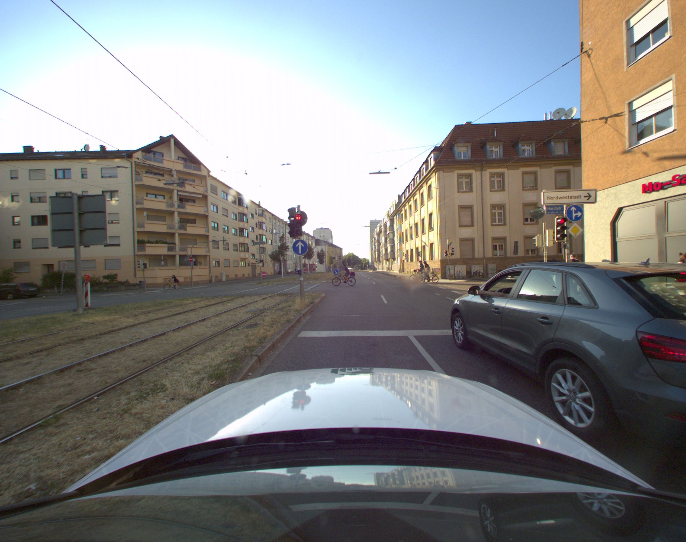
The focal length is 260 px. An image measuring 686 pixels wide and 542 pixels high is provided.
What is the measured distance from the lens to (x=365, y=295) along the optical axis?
44.5 ft

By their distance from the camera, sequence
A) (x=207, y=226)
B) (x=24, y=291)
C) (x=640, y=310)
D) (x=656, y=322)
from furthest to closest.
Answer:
(x=207, y=226) > (x=24, y=291) > (x=640, y=310) > (x=656, y=322)

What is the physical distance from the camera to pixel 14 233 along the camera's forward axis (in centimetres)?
3282

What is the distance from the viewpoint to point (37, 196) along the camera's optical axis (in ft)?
108

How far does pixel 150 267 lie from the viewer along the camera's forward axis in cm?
3231

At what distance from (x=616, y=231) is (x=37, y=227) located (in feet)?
173

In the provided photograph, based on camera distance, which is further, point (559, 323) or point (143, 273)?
point (143, 273)

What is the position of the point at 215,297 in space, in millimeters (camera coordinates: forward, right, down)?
(14451, -6885, 1429)

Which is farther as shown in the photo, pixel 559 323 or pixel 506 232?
pixel 506 232

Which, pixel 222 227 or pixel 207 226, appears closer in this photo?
pixel 207 226

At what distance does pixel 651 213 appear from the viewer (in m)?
8.20

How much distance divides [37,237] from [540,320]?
4952 cm

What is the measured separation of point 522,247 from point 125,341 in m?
31.3

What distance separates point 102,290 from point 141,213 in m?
10.2

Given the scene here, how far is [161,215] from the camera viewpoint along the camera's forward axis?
34.8 m

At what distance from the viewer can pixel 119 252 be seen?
3261cm

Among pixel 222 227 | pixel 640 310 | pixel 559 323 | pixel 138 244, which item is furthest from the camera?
pixel 222 227

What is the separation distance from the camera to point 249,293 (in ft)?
52.8

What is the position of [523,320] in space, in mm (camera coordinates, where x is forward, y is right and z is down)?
(2996, 2086, 565)

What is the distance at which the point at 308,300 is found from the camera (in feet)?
33.7

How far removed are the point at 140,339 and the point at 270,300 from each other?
713 centimetres

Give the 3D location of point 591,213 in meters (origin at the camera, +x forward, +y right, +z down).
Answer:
(10.19, 9.90, -2.26)

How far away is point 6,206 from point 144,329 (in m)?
45.0
